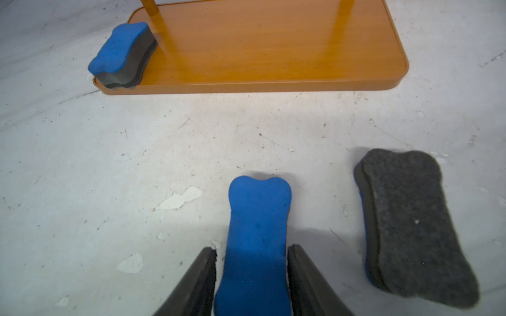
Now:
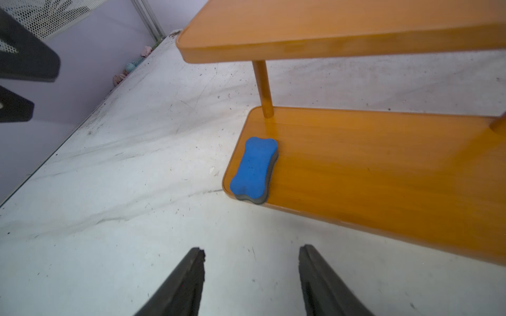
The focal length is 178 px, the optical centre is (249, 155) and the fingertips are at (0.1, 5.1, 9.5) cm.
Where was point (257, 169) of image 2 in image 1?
[121, 48]
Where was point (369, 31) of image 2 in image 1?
out of view
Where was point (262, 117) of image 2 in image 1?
[146, 16]
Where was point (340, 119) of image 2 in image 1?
[223, 5]
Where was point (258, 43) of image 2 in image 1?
out of view
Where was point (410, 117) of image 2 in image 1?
out of view
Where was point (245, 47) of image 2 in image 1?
out of view
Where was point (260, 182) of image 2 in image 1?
[120, 57]
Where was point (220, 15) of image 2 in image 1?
out of view
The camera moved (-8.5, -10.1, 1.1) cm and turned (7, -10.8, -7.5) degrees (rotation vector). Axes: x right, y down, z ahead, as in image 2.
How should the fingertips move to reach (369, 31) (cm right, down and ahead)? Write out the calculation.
Match in image 1: out of view, so can't triangulate
Depth ~ 8.2 cm
Right of the camera ~ 5.6 cm
Down from the camera ~ -5.3 cm
From the fingertips = (right, down, depth) - fingertips = (5.6, -5.3, 8.2) - (0.1, 5.1, 9.5) = (5.5, -10.4, -1.3) cm
Between the fingers? no
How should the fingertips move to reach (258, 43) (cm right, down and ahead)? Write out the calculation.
Match in image 1: out of view, so can't triangulate
Depth ~ 10.0 cm
Right of the camera ~ 0.5 cm
Down from the camera ~ -5.9 cm
From the fingertips = (right, down, depth) - fingertips = (0.5, -5.9, 10.0) - (0.1, 5.1, 9.5) = (0.4, -11.0, 0.5) cm
Between the fingers? no
